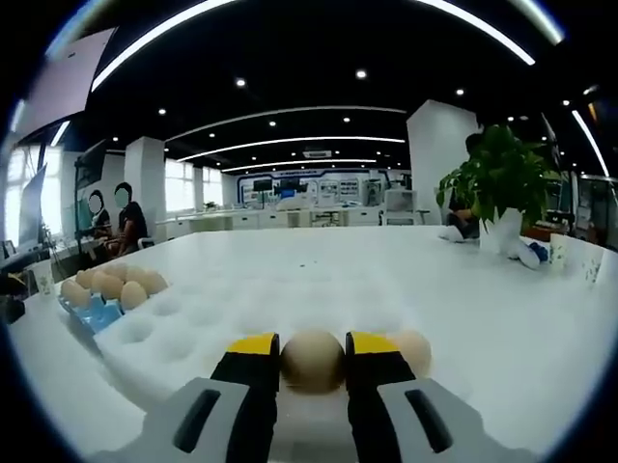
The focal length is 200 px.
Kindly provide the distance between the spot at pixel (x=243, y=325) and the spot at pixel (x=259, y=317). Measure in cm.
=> ~2 cm.
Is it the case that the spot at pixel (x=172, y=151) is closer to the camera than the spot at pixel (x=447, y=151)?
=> No.
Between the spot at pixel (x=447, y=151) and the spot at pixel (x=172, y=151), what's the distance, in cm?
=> ~647 cm.
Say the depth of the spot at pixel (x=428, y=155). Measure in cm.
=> ~280 cm.
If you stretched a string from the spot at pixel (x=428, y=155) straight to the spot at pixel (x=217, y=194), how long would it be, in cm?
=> ~540 cm.
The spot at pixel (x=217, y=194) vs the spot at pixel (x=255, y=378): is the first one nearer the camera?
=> No.
